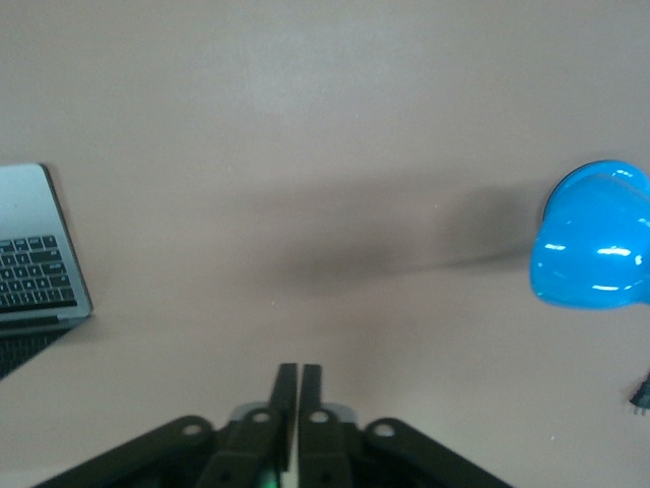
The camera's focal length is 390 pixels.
**am i right that the point at (70, 200) is further from camera than the blue lamp at pixel (594, 239)
a. No b. Yes**
b

**The blue lamp at pixel (594, 239) and the point at (486, 89): distance?
a. 254 mm b. 402 mm**
a

**What's the depth to the point at (321, 79)?
a. 462 mm b. 131 mm c. 199 mm d. 303 mm**
a

**Estimate the depth separation of the point at (158, 325) relative to the point at (313, 99).
a. 48 mm b. 90 mm c. 25 mm**
b

**If I'm looking through this camera, how far away is the point at (262, 174)?
a. 815 mm b. 1342 mm c. 300 mm d. 494 mm**
d

